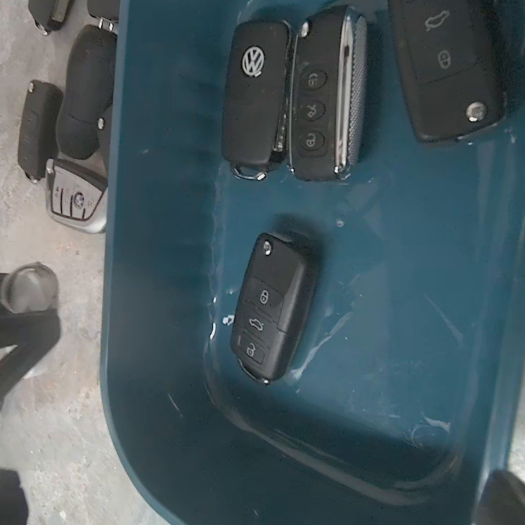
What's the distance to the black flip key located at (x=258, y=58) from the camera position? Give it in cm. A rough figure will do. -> ~22 cm.
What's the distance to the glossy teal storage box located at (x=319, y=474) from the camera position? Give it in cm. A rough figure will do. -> ~22 cm.
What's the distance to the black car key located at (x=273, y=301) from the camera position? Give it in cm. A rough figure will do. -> ~22 cm.
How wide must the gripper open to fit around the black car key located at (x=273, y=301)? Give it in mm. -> ~34 mm.
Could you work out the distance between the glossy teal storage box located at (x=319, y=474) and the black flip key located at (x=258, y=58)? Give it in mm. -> ~182 mm.
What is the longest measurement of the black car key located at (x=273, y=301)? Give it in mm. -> ~65 mm.
